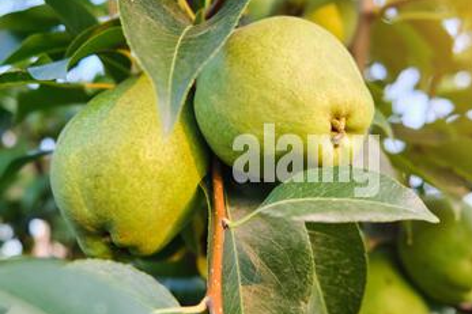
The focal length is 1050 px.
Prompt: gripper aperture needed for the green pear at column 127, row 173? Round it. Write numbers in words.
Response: seven centimetres

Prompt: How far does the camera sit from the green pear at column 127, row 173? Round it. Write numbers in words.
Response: forty-seven centimetres

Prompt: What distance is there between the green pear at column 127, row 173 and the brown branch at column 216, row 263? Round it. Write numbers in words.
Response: six centimetres

